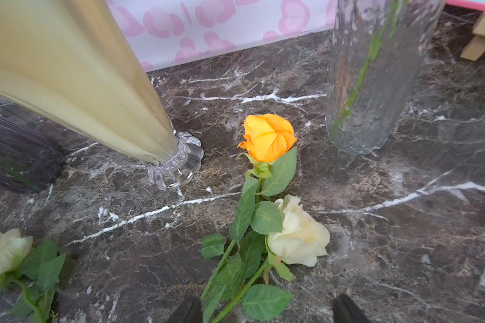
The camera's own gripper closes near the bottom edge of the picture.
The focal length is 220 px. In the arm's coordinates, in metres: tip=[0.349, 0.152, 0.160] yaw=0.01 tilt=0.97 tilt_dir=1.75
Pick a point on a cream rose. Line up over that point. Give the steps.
Cream rose: at (300, 234)
Where the gripper would land: (298, 308)
Error right in the picture ≈ 0.011 m
Error up in the picture ≈ 0.059 m
Picture right, in the arm's axes = (cos(yaw), sin(yaw)) = (cos(0.01), sin(0.01)) = (1.000, 0.010)
Picture up, in the arm's axes = (-sin(yaw), cos(yaw)) = (-0.010, 1.000)
Move = error right · picture right + error up · picture up = 0.011 · (1.000, 0.010) + 0.059 · (-0.010, 1.000) = (0.010, 0.059) m
New position = tip + move = (0.349, 0.152) + (0.010, 0.059) = (0.359, 0.211) m
Distance to move = √(0.010² + 0.059²) = 0.060 m
Lined up before the move (within 0.02 m)? 0.060 ≥ 0.02, so no
